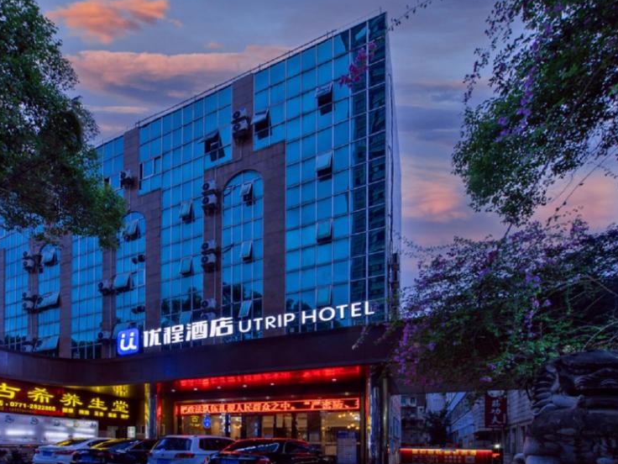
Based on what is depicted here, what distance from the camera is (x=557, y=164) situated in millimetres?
12517

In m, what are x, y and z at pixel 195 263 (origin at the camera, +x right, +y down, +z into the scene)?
(-6.78, 1.88, 33.87)

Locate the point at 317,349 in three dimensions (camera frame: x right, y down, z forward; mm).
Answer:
(310, 4329, 21214)

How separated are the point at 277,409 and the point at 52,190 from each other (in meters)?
17.0

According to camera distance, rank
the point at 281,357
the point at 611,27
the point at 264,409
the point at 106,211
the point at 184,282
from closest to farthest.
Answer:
the point at 611,27, the point at 106,211, the point at 281,357, the point at 264,409, the point at 184,282

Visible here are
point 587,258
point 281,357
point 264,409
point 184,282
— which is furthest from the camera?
point 184,282

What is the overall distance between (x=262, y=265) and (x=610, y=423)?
1026 inches

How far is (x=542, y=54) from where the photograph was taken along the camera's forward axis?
9.12 meters

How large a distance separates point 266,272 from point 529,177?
20.9 m

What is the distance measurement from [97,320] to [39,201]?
86.8ft

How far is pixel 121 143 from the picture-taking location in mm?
40251

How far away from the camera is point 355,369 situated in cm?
2181

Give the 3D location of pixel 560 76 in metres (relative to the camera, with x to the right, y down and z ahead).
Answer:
(3.78, -2.33, 8.95)

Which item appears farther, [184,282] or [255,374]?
[184,282]

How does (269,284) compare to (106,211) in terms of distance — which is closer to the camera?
(106,211)

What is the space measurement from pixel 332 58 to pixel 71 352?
25.9 metres

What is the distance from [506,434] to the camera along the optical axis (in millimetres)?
42524

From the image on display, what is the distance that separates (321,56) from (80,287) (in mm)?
22456

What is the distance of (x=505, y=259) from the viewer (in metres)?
11.2

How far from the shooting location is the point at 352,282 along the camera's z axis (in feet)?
93.0

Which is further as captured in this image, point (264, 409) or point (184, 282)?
point (184, 282)

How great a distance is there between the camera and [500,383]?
12078 mm

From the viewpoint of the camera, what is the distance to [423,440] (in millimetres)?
74439
